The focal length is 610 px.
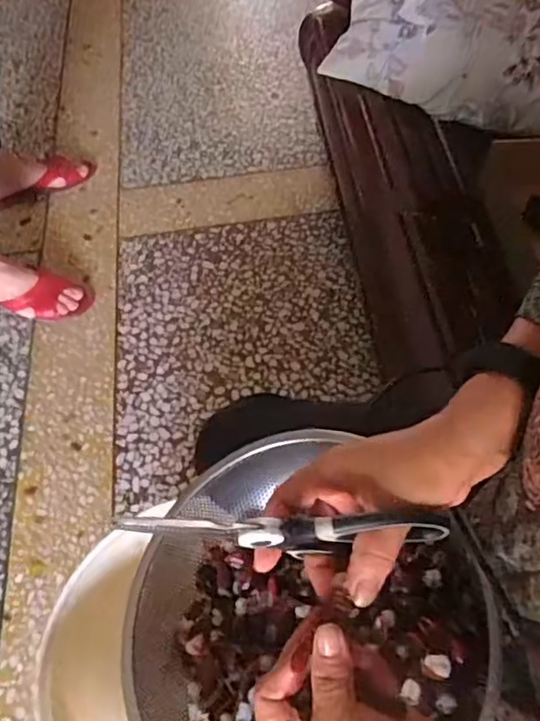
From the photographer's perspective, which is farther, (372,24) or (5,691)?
(372,24)

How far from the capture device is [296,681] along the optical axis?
0.344m

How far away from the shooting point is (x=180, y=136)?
57.14 inches

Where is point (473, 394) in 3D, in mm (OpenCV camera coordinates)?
(125, 20, 371)

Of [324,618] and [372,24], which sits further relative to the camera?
[372,24]

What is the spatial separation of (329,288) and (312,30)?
1.709 ft

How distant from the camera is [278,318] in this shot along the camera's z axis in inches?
45.54

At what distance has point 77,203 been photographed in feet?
4.456

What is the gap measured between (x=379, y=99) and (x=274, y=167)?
404mm

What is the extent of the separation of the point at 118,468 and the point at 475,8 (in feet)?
3.303

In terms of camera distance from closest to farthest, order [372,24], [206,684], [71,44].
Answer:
[206,684] → [372,24] → [71,44]

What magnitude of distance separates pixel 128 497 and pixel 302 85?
1.146 m

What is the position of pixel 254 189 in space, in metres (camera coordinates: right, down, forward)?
(-0.035, -0.392, 1.365)

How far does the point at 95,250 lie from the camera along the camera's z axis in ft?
4.121

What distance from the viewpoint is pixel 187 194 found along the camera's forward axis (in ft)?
4.448

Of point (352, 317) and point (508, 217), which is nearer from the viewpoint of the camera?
point (508, 217)

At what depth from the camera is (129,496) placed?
0.997 metres

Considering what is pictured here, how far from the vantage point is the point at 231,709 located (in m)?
0.479

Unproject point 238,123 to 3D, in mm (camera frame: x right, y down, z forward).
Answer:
(-79, -593, 1484)

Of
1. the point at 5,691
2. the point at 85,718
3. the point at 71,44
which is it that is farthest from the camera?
the point at 71,44

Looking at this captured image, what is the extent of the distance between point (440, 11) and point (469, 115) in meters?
0.189

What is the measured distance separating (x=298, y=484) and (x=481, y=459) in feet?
0.356

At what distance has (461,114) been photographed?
104.3 cm
